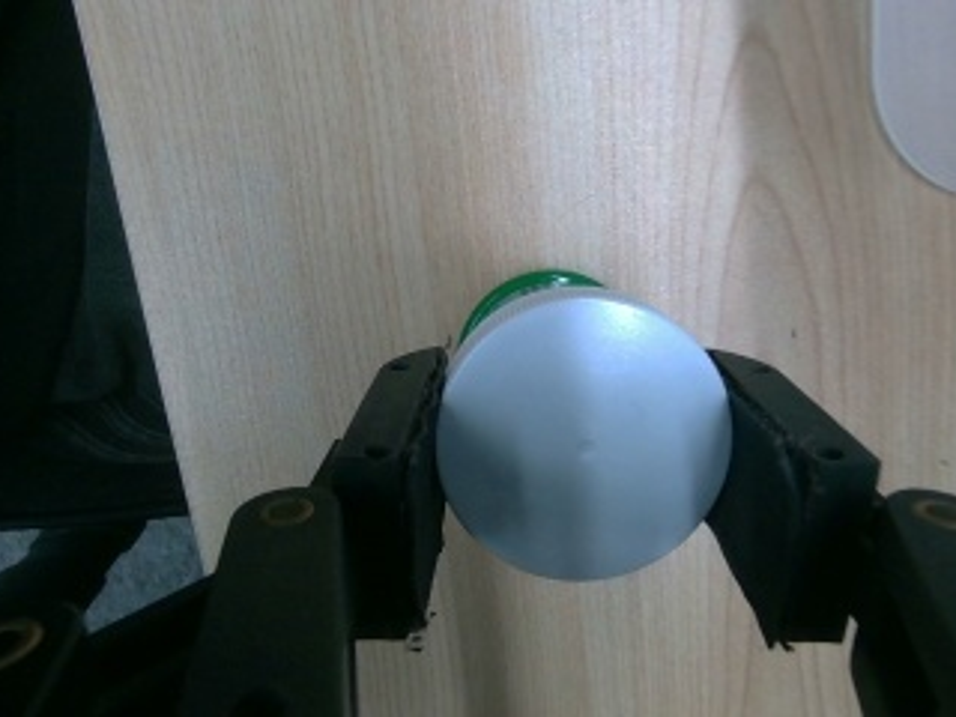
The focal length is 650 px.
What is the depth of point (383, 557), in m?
0.074
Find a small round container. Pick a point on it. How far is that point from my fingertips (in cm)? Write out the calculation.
Where the fingertips would meet: pixel (567, 396), depth ≈ 11.2 cm
Small round container: pixel (584, 419), depth ≈ 8.4 cm
Forward = object depth − fingertip depth = 8.4 − 11.2 = -2.8 cm
Right of the fingertips ≈ 0.0 cm
Down from the fingertips ≈ 0.1 cm
Total distance = √(forward² + right² + down²) = √((-2.8)² + 0.0² + 0.1²) = 2.8 cm
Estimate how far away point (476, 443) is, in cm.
8.5
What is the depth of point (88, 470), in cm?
28.0
